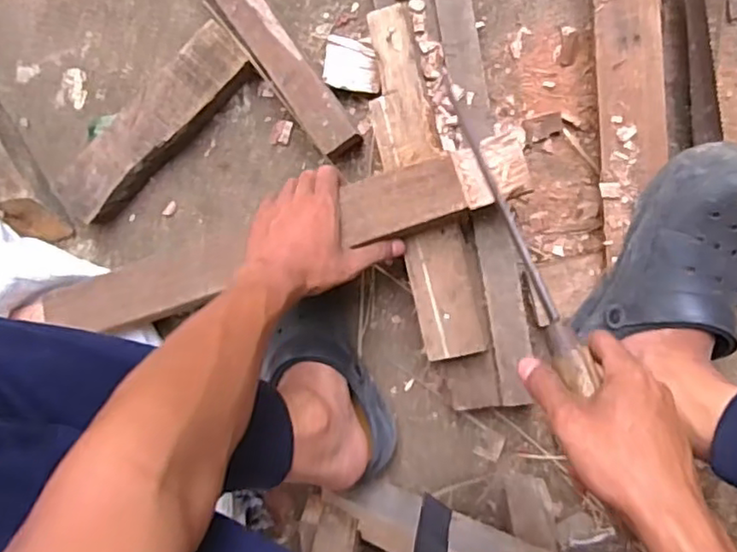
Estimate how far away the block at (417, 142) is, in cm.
63.1
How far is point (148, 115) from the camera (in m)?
0.662
